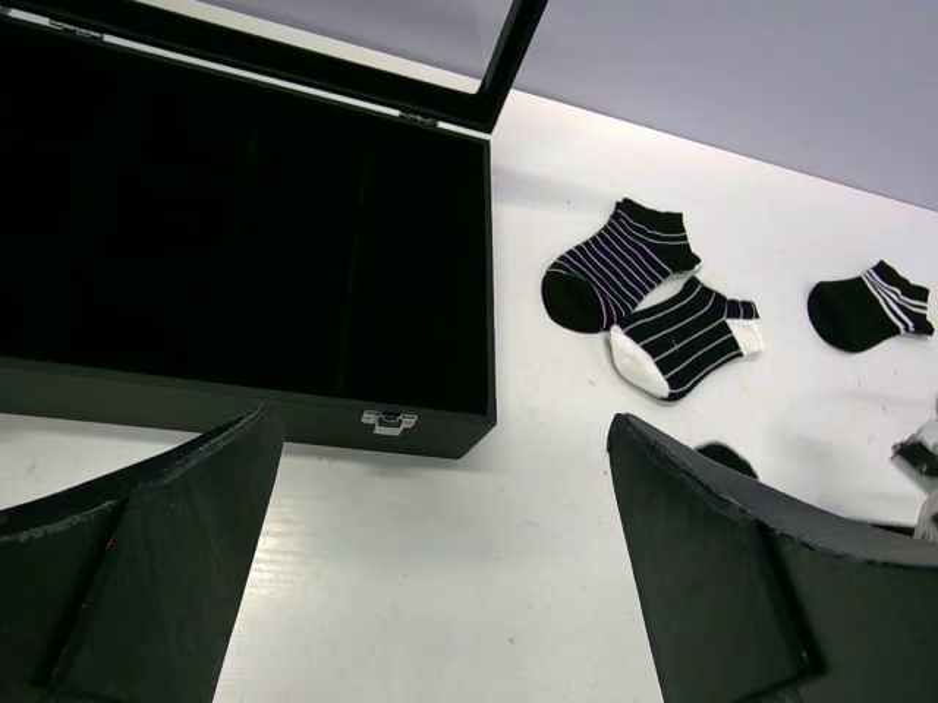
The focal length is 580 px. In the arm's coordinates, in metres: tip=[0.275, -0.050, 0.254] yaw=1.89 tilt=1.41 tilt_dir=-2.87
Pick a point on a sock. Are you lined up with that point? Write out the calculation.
Sock: pixel (597, 281)
Where the gripper would land, going straight down: (329, 568)
Error right in the image: about 0.202 m
Error up in the image: about 0.257 m
Image right, in the arm's axes = (cos(yaw), sin(yaw)) = (cos(1.89), sin(1.89)) = (-0.314, 0.949)
Image up, in the arm's axes = (-sin(yaw), cos(yaw)) = (-0.949, -0.314)
Move = error right * image right + error up * image up = 0.202 * (-0.314, 0.949) + 0.257 * (-0.949, -0.314) = (-0.307, 0.111) m
Target = tip + move = (0.275, -0.050) + (-0.307, 0.111) = (-0.032, 0.061) m
Length of the move = sqrt((-0.307)^2 + 0.111^2) = 0.326 m
Lined up (within 0.02 m)? 0.326 >= 0.02, so no
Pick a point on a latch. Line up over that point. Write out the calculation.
Latch: pixel (389, 423)
Where the gripper would land, going straight down: (329, 568)
Error right in the image: about 0.017 m
Error up in the image: about 0.073 m
Image right, in the arm's axes = (cos(yaw), sin(yaw)) = (cos(1.89), sin(1.89)) = (-0.314, 0.949)
Image up, in the arm's axes = (-sin(yaw), cos(yaw)) = (-0.949, -0.314)
Move = error right * image right + error up * image up = 0.017 * (-0.314, 0.949) + 0.073 * (-0.949, -0.314) = (-0.075, -0.007) m
Target = tip + move = (0.275, -0.050) + (-0.075, -0.007) = (0.200, -0.057) m
Length of the move = sqrt((-0.075)^2 + (-0.007)^2) = 0.075 m
Lined up already (within 0.02 m)? 0.075 >= 0.02, so no
